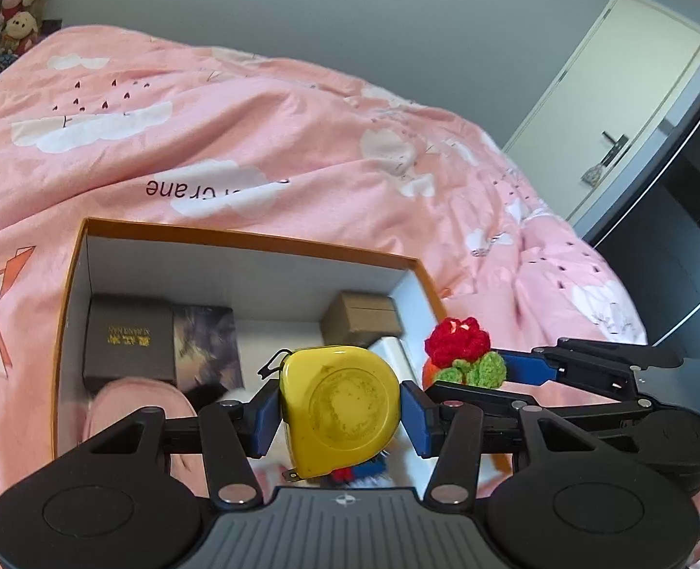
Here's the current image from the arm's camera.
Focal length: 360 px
1. Say how far the surface at (282, 83) is from the surface at (546, 217).
0.643 metres.
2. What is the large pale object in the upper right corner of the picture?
It is a door.
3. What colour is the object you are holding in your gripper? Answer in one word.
Yellow
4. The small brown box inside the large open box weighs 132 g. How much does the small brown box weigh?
132 g
5. Say how far the surface at (55, 283) is from the point seen at (246, 237).
0.185 metres.
6. Determine whether the point seen at (246, 237) is positioned at a distance of less than 0.45 metres from the camera.
Yes.
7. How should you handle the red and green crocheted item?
Gently, without squashing it.
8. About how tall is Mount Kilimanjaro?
Mount Kilimanjaro is about 5,895 metres tall.
